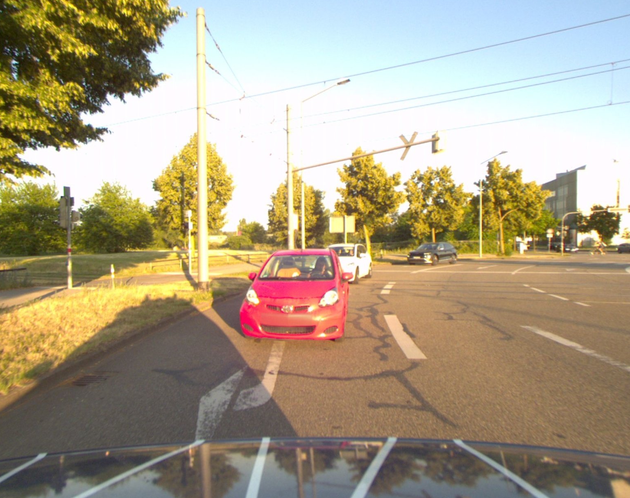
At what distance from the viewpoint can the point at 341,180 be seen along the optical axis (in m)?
30.5

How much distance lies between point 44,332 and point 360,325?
610cm

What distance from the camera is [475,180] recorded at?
4507 cm

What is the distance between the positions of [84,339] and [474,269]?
21466 mm

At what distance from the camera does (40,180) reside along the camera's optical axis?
5709mm

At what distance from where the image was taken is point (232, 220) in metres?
27.4

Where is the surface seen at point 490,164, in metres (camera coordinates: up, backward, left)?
(9.13, -43.40, -18.69)

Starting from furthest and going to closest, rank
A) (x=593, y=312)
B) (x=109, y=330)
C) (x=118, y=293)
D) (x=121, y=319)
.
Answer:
(x=118, y=293), (x=593, y=312), (x=121, y=319), (x=109, y=330)

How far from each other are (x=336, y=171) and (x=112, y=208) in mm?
32082

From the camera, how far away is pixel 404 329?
7.32m

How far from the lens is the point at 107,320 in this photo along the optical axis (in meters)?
7.39

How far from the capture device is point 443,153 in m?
16.5

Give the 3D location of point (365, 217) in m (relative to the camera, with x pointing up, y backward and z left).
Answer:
(2.58, -31.01, -3.83)

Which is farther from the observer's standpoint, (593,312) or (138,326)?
(593,312)

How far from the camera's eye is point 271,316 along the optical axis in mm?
5330

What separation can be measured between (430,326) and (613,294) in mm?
7382

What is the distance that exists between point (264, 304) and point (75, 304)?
6.85 m

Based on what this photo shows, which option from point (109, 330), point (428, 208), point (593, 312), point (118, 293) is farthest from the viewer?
point (428, 208)

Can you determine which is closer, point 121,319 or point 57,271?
point 121,319

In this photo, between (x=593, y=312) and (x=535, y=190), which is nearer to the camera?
(x=593, y=312)

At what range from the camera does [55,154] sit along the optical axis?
585 centimetres

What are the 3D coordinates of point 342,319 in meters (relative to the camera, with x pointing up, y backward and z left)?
(-1.07, -5.79, -0.38)

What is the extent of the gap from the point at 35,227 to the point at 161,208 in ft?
92.6
